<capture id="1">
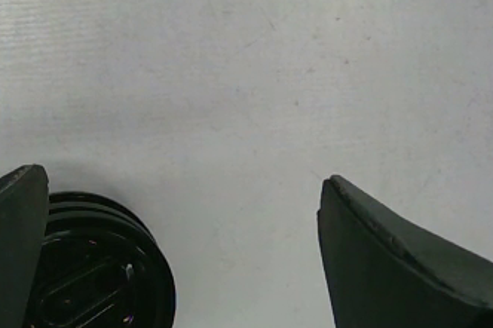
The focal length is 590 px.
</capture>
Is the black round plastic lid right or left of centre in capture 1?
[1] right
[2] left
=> 2
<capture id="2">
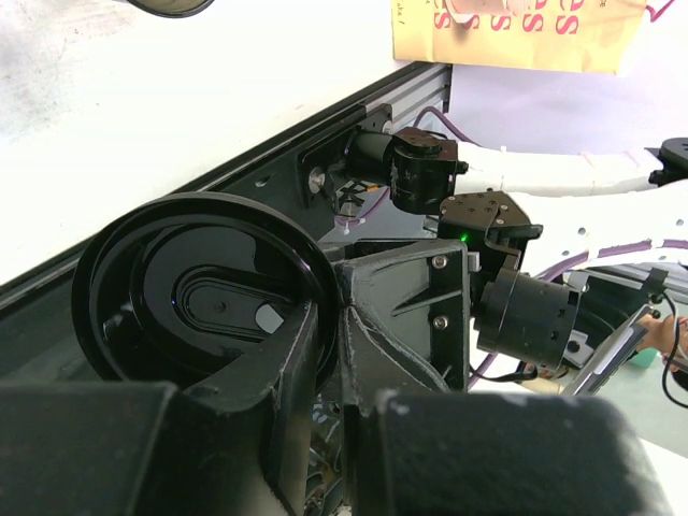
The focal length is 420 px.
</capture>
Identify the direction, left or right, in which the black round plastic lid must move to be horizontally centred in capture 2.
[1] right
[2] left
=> 1
